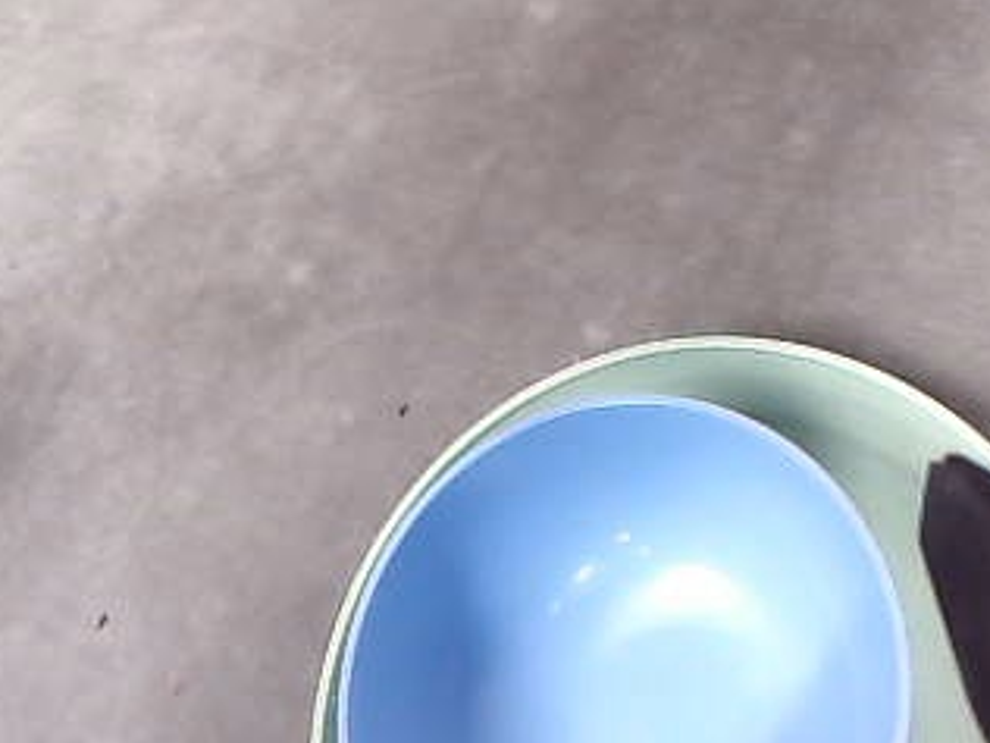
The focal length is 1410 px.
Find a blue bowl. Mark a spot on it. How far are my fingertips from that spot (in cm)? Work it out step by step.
Where the fingertips would meet: at (415, 504), depth: about 12.3 cm
Blue bowl: at (625, 700), depth: about 37.3 cm
Ahead = object depth - fingertip depth = 37.3 - 12.3 = 25.0 cm
Right of the fingertips: about 5.7 cm
Down from the fingertips: about 11.2 cm
Straight-line distance = sqrt(ahead^2 + right^2 + down^2) = sqrt(25.0^2 + 5.7^2 + 11.2^2) = 28.0 cm
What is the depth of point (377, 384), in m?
0.470
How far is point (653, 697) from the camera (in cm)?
37.2
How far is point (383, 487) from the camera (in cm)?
44.6
